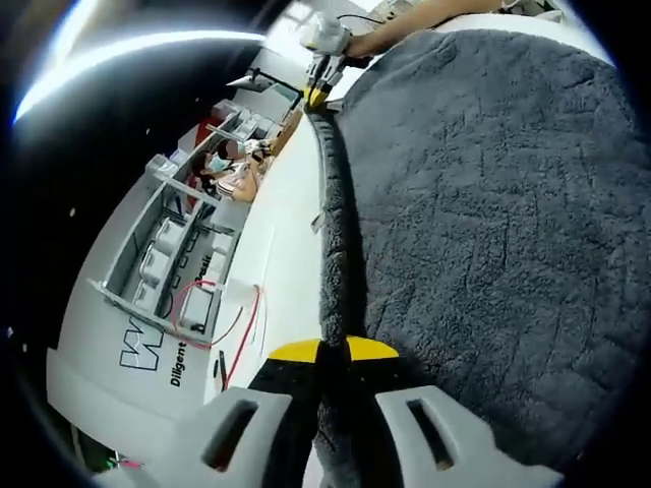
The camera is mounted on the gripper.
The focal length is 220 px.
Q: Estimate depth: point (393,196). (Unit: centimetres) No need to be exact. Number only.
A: 15
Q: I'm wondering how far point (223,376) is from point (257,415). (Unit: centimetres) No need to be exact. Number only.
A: 46
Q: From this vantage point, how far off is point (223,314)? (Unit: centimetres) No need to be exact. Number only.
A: 66
